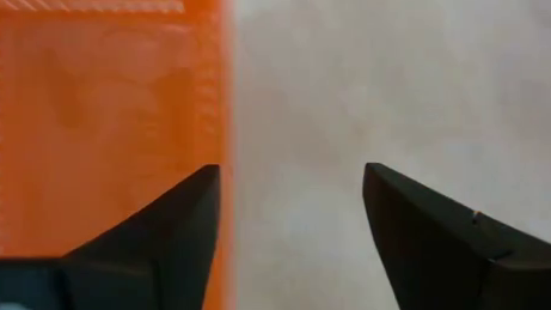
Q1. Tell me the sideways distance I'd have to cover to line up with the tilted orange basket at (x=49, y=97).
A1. Left by 0.103m.

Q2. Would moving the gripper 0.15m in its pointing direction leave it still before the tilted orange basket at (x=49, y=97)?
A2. No.

